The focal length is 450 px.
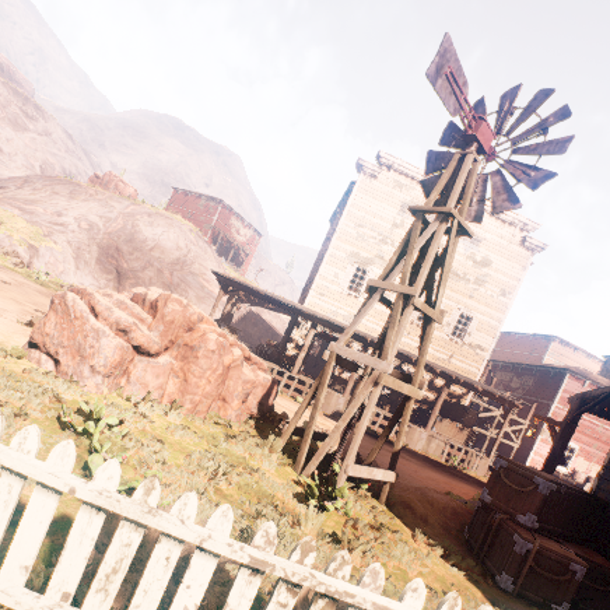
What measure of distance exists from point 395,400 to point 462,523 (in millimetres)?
12932

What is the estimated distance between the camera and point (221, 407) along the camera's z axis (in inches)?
364

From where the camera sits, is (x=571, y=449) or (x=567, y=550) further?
(x=571, y=449)

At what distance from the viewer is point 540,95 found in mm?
9115

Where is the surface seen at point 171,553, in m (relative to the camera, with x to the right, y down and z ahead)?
(-0.79, 1.46, 2.43)

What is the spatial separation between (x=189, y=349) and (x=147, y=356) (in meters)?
0.82

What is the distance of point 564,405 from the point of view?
26.4 metres

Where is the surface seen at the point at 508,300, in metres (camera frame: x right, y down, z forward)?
(10.63, -0.11, 24.37)

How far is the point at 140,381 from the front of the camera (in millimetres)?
7925

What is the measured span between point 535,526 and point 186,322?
709 centimetres

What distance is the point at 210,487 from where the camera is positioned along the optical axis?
5.22 meters

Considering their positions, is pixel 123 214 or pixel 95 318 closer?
pixel 95 318

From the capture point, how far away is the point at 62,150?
6644 cm

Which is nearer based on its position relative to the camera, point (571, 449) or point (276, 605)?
point (276, 605)

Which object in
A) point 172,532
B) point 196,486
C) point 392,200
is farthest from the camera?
point 392,200

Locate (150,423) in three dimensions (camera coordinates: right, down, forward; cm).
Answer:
(-251, 192, 693)

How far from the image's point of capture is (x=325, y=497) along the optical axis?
6.93m

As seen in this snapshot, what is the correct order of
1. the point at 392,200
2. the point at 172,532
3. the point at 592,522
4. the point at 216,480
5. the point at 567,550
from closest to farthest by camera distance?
1. the point at 172,532
2. the point at 216,480
3. the point at 567,550
4. the point at 592,522
5. the point at 392,200

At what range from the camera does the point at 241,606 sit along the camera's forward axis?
2448mm

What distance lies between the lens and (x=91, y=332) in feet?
24.5

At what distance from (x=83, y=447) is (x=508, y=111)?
9.51m

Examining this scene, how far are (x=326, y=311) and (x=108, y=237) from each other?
1893 cm

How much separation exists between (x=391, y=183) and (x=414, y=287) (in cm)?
1744
